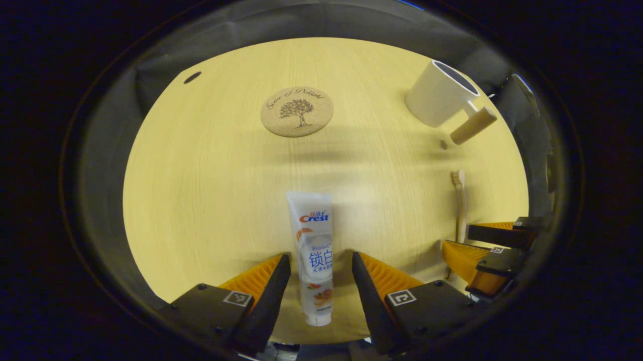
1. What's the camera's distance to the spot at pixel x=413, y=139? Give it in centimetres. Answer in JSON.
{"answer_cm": 18.1}
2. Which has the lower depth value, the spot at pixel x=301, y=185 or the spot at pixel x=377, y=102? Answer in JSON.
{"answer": "spot at pixel x=301, y=185"}
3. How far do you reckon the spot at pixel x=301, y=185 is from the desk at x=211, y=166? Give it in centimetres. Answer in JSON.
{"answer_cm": 11.9}
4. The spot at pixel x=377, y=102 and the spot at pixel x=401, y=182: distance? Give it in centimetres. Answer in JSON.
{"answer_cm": 13.3}
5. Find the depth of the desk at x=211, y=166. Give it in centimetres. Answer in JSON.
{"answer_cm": 16.6}
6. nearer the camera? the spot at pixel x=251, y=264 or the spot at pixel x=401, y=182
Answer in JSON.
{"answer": "spot at pixel x=251, y=264"}
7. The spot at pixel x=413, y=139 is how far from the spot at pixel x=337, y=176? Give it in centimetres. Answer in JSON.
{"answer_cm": 12.2}
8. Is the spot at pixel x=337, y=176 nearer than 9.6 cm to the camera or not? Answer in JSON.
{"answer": false}
